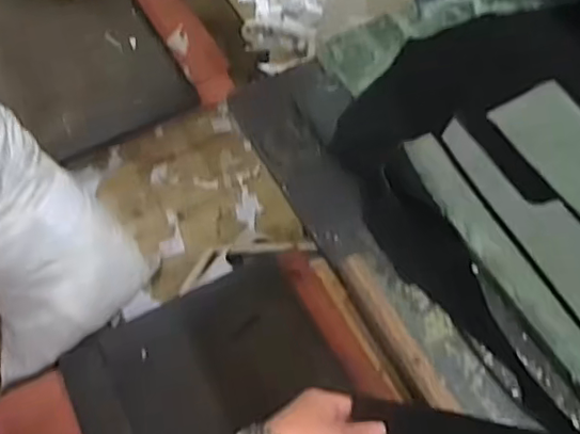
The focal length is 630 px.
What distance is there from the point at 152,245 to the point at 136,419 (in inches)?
20.81

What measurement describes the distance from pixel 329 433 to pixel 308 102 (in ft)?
1.344

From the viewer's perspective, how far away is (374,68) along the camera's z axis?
84.0 centimetres

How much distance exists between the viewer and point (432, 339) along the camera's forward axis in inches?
28.85

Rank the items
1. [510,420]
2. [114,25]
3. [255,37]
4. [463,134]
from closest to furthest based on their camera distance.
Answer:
1. [510,420]
2. [463,134]
3. [255,37]
4. [114,25]

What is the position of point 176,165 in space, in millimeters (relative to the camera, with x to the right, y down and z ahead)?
(-358, -161, 1933)

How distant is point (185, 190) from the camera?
1910 mm

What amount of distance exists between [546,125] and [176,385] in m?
1.040

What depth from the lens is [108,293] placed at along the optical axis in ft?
5.283

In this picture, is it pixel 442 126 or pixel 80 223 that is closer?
pixel 442 126

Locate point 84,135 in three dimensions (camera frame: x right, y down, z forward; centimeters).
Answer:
(-63.2, -24.8, 184.5)

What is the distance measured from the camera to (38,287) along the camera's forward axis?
150.6 cm

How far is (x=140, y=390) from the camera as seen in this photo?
1.492 metres

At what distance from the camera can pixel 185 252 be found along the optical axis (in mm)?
1855

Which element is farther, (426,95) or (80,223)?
(80,223)

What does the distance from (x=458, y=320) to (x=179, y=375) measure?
936mm

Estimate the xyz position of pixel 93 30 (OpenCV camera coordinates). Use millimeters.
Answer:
(-634, -604, 1904)

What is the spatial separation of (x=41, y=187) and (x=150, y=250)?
452 millimetres

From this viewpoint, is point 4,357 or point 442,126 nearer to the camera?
point 442,126

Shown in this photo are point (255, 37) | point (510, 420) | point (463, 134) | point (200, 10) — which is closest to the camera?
point (510, 420)

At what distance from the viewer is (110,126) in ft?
6.175

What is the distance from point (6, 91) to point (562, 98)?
156.0 cm

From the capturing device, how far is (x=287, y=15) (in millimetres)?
1605
